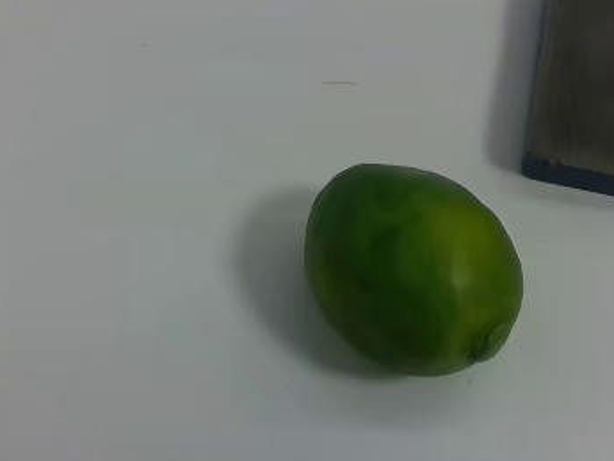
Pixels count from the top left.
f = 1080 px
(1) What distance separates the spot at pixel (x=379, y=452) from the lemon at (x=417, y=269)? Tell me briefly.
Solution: Around 53 mm, point to point.
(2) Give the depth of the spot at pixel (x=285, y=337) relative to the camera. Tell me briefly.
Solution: Maybe 279 mm.
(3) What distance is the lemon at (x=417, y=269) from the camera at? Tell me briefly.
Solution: Around 243 mm.
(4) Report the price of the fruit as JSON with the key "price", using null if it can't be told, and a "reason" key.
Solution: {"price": null, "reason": "The price can't be told from the photo."}
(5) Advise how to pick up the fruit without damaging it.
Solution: Grip gently around its middle.
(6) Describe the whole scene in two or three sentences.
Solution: A green, lime-like fruit with a yellowish patch lies on a plain white surface, casting a soft shadow to its left. Part of a dark, straight-edged object shows in the upper right corner. The rest of the surface is mostly bare, with a few small marks.
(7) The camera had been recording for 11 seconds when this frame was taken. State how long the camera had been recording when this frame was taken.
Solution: It had been recording for 11 seconds.
